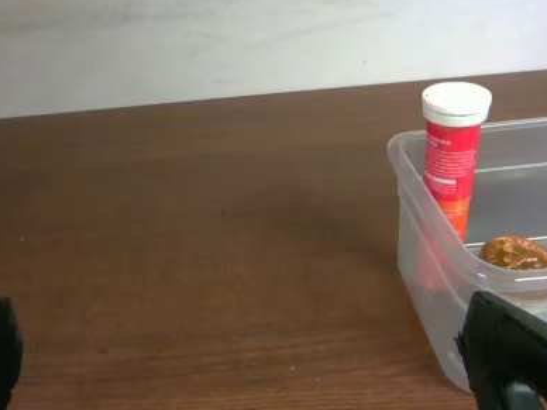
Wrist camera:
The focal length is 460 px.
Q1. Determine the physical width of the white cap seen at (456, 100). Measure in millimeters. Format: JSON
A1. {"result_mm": 33}

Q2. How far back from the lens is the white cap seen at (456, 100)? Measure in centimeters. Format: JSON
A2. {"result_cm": 24.2}

